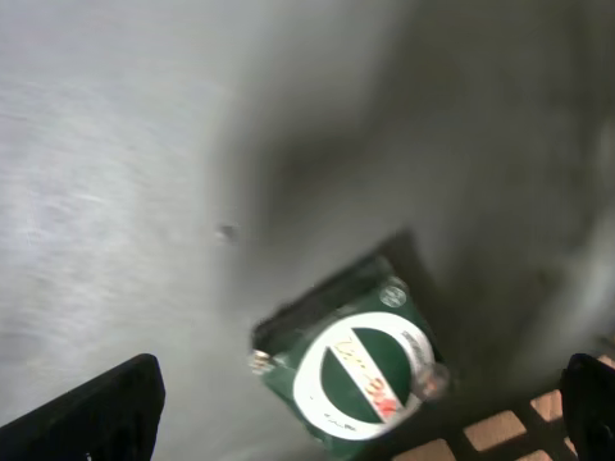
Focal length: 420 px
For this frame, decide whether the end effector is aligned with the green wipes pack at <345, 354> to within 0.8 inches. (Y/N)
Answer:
N
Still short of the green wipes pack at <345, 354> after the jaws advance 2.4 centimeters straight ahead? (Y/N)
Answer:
Y
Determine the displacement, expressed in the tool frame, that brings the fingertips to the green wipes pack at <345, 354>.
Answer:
0.2 inches left, then 1.5 inches down, then 1.9 inches forward
